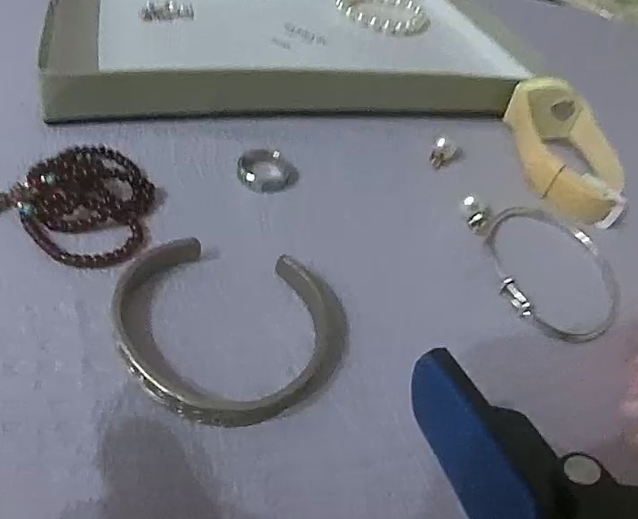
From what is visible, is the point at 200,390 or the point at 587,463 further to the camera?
the point at 200,390

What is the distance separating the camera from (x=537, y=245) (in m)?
0.23

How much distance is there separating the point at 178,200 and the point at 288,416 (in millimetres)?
96

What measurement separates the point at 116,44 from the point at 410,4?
0.780 ft

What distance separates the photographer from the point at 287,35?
1.049ft

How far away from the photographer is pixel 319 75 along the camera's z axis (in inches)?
9.51

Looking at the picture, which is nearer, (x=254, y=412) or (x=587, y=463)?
(x=587, y=463)

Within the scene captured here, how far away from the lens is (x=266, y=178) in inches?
8.72

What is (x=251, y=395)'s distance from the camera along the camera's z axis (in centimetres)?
15.7

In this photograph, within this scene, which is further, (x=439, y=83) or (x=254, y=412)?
(x=439, y=83)

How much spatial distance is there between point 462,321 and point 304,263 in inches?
2.42

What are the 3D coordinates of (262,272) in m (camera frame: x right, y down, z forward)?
(-0.019, 0.005, 0.189)

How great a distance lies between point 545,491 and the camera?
0.246ft

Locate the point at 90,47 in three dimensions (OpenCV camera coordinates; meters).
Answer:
(-0.123, -0.117, 0.267)

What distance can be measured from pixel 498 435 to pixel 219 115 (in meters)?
0.20

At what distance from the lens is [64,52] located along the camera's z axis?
0.25m

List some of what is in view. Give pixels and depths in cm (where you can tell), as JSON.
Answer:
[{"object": "silver cuff", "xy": [229, 333], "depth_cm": 16.9}, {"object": "grey tray", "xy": [264, 97], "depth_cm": 24.2}, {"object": "pearl bracelet", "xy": [382, 14]}]

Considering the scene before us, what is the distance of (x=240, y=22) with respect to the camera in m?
0.32
